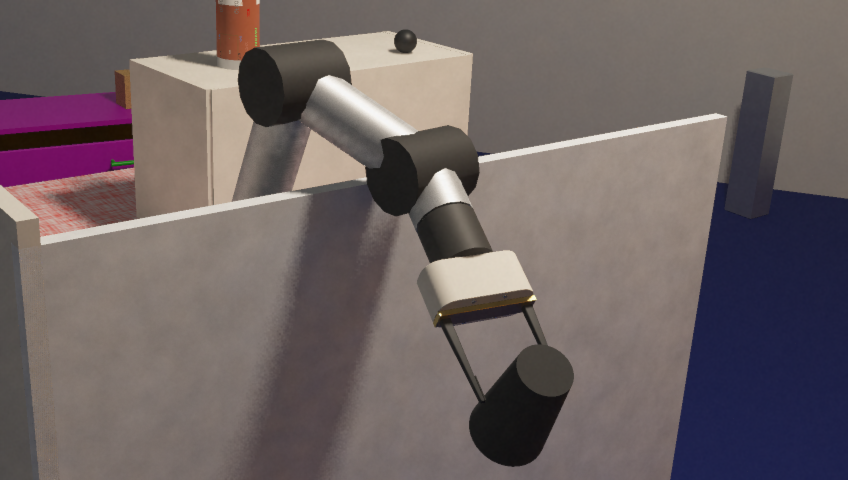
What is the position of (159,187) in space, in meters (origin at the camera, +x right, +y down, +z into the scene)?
(-0.416, -0.083, 1.705)

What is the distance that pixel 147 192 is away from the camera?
1739 millimetres

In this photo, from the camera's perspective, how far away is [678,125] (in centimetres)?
149.4

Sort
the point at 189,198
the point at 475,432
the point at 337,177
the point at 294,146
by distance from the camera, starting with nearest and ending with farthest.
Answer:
the point at 475,432 < the point at 294,146 < the point at 189,198 < the point at 337,177

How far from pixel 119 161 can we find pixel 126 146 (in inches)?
1.69

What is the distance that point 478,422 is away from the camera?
1018 millimetres

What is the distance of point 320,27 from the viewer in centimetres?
490.1

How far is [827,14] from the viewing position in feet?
14.173

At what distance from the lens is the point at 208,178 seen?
1586mm

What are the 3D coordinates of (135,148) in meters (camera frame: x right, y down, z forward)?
(-0.462, -0.147, 1.739)

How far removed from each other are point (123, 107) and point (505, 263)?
219.1cm

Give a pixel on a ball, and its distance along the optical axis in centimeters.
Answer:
(405, 41), 182.4 centimeters

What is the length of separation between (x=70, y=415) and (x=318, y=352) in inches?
11.20

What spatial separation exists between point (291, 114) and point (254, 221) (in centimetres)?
11.8

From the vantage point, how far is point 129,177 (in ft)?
6.470

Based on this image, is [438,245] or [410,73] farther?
[410,73]

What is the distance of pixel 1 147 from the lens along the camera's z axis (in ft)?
9.600

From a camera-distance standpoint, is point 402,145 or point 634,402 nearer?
point 402,145
